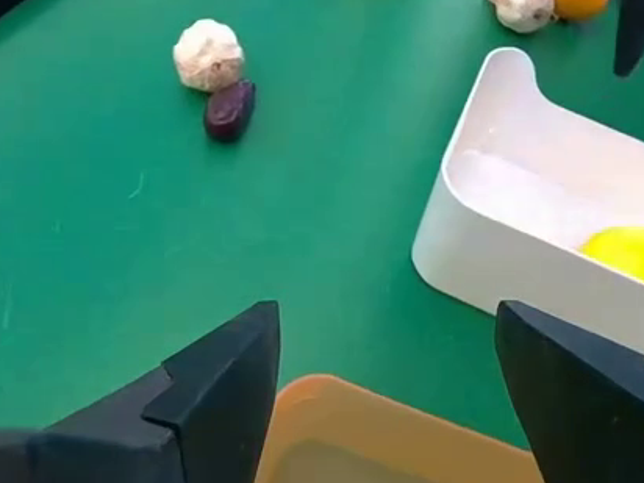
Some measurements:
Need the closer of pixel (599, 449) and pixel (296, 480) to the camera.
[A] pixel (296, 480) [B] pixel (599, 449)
[B]

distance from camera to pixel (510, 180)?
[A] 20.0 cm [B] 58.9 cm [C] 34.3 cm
[C]

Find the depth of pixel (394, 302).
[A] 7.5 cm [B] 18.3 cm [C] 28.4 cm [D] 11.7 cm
[C]

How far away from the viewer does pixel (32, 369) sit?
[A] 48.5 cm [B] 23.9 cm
[B]

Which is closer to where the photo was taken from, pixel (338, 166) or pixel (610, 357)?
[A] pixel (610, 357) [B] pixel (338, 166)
[A]

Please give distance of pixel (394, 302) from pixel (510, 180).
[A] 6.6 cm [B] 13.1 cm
[B]

